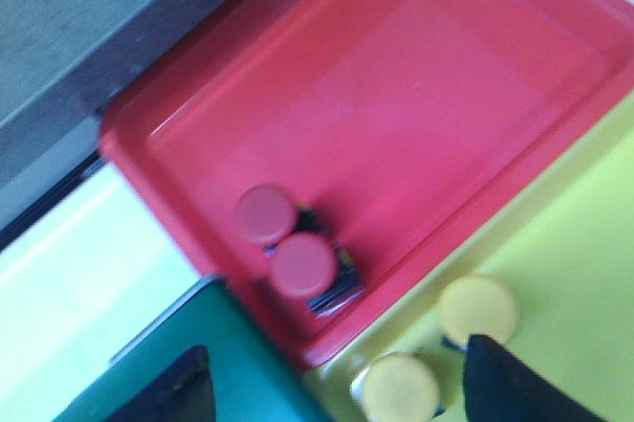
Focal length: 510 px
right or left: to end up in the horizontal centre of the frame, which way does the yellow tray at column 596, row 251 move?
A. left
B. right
A.
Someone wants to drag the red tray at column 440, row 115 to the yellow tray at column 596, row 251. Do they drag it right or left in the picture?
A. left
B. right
B.
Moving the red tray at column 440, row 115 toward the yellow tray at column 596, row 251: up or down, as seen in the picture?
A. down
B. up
A.
